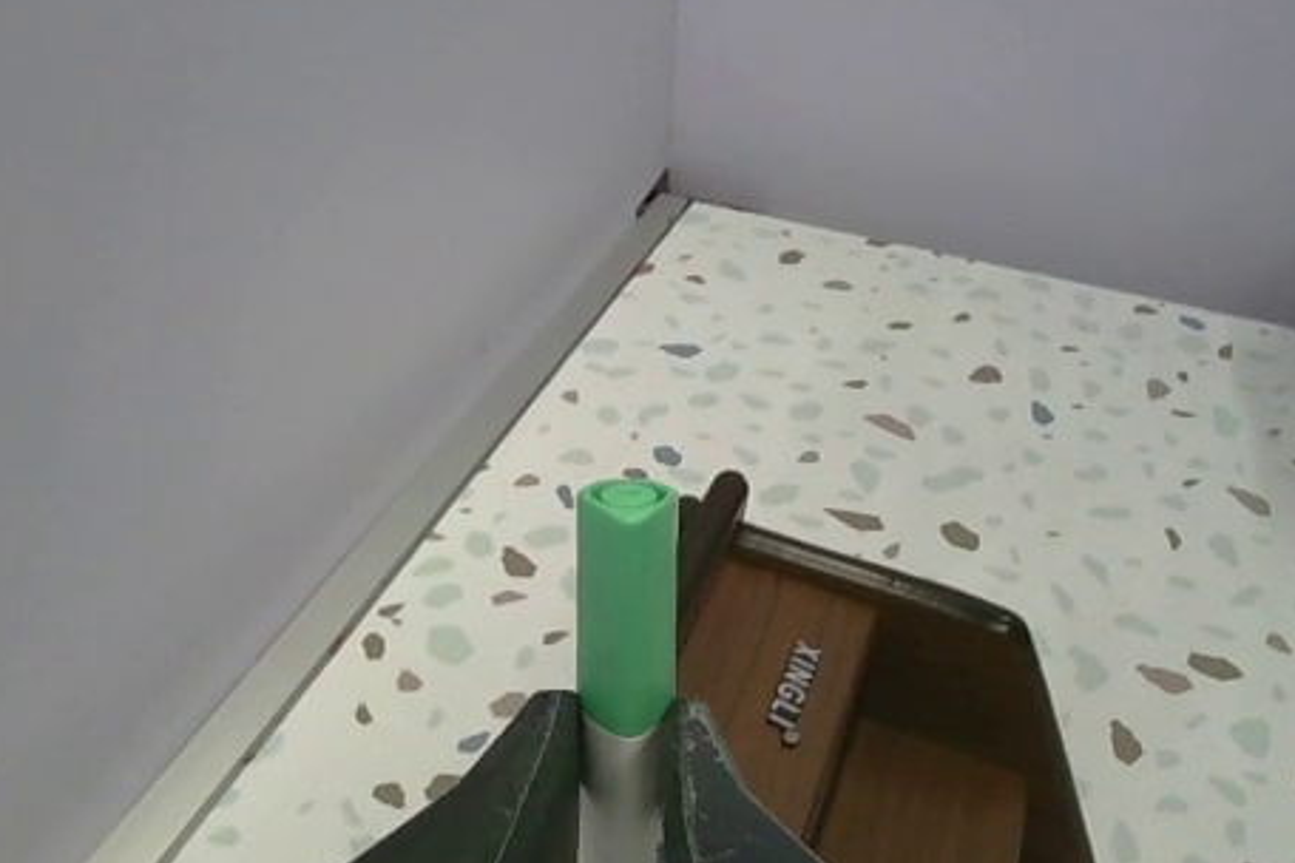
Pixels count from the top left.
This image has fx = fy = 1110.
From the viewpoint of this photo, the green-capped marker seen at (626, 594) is 13 cm away.
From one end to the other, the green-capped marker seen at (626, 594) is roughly 3 cm.
